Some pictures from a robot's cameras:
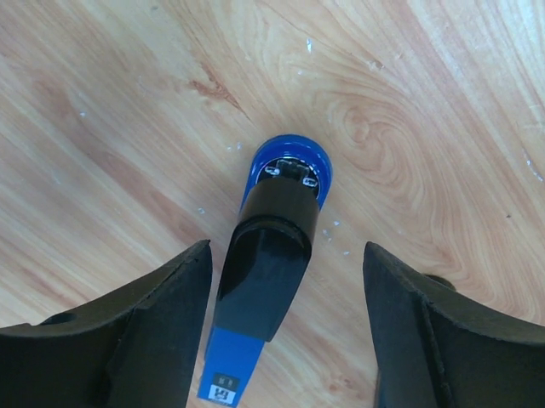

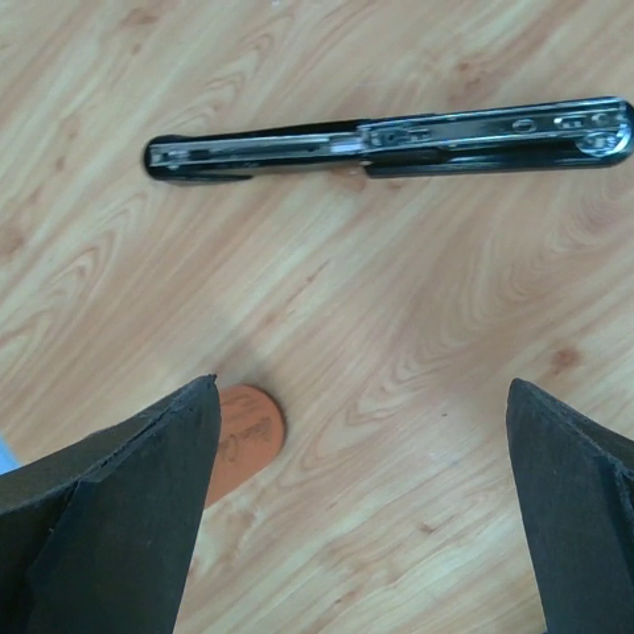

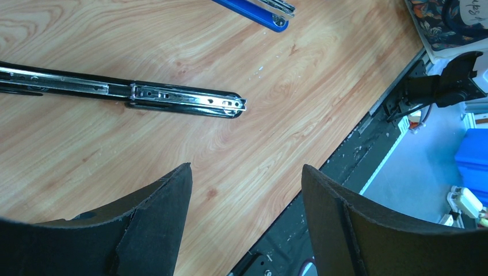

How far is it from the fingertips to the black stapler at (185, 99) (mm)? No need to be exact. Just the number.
173
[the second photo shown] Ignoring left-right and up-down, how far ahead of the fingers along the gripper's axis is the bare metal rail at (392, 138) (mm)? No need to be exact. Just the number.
195
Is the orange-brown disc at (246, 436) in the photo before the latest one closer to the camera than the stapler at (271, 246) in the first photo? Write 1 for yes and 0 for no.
0
